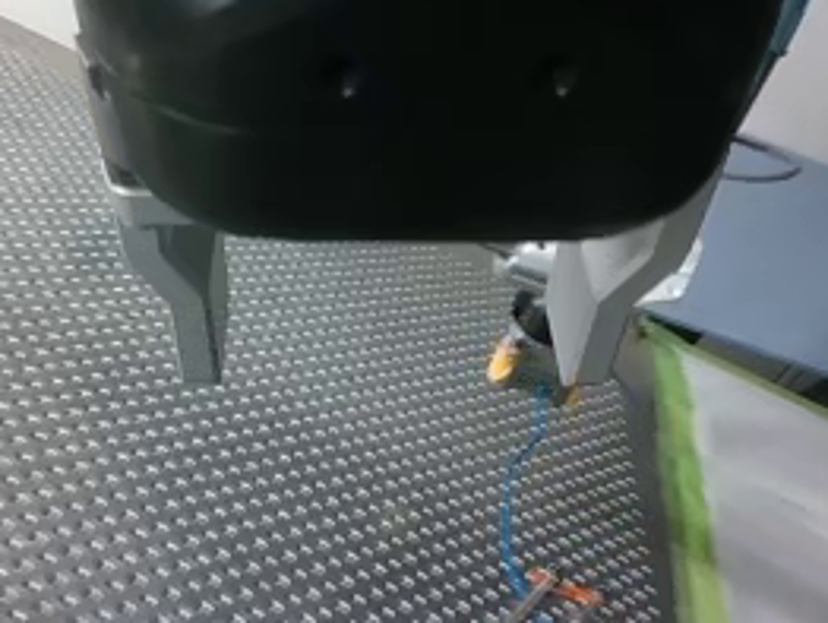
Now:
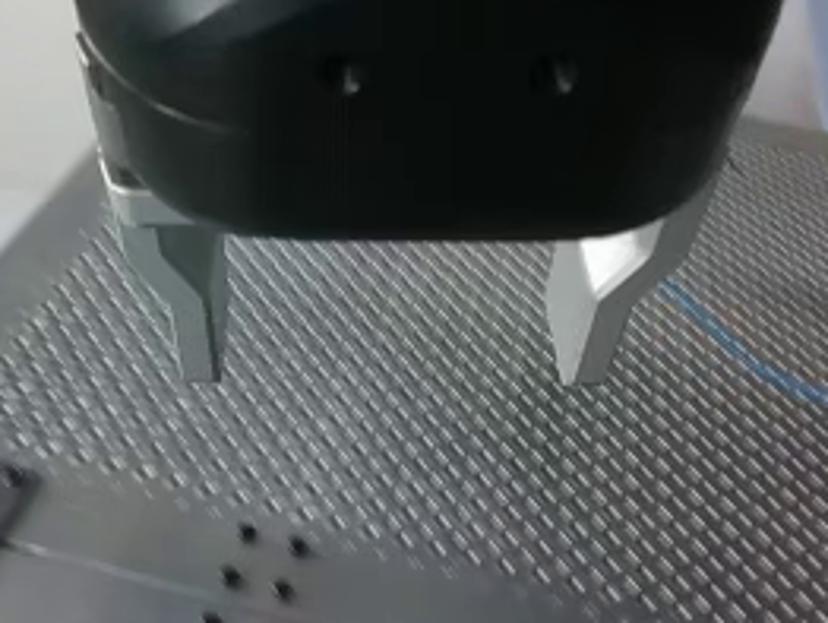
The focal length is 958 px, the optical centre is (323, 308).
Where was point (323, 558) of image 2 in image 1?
out of view
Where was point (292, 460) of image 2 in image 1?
out of view
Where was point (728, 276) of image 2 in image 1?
[404, 378]
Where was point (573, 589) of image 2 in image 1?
out of view
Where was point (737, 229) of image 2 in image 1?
[426, 335]
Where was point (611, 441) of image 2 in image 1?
[240, 520]
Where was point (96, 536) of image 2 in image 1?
out of view
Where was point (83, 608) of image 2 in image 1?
out of view
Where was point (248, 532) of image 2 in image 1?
out of view
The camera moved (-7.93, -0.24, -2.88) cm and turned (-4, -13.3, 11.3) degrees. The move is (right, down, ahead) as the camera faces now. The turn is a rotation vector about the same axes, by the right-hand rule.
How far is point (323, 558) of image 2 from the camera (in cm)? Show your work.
Same point in image 1: out of view, so can't triangulate
Estimated depth ≈ 54.2 cm
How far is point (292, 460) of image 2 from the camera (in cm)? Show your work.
Same point in image 1: out of view, so can't triangulate
Estimated depth ≈ 59.6 cm
